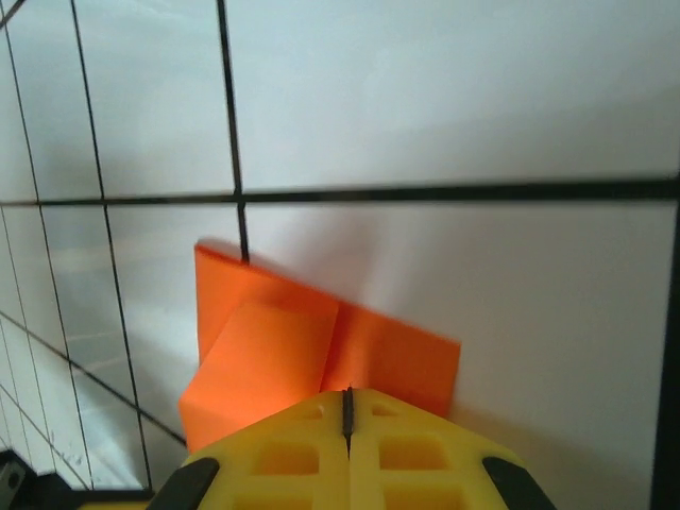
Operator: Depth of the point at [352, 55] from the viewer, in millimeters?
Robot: Around 86 mm.
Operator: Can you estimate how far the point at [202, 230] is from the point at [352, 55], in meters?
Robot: Around 0.075 m.
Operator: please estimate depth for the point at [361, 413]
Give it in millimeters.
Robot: Around 78 mm.
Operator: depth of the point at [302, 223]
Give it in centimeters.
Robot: Around 10.5 cm.
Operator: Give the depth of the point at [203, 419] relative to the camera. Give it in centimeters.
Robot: Around 12.8 cm.
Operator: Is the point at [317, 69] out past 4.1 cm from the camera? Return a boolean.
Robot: True
